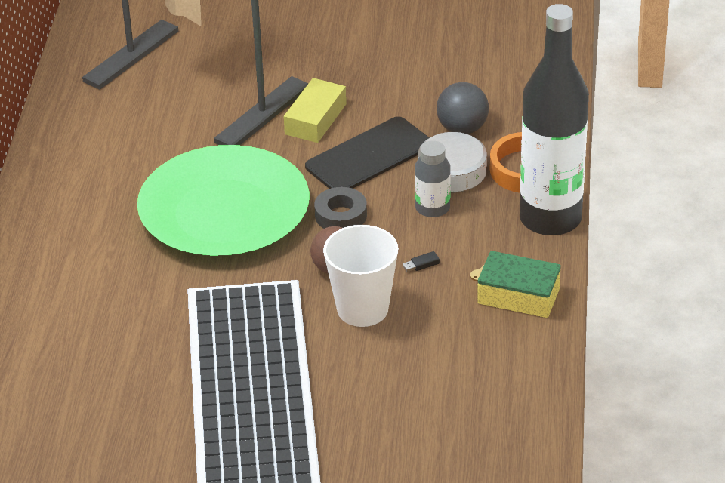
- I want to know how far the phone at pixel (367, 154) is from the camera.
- 8.9 feet.
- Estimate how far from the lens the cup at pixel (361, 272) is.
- 7.9 feet.
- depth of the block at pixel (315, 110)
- 9.0 feet.
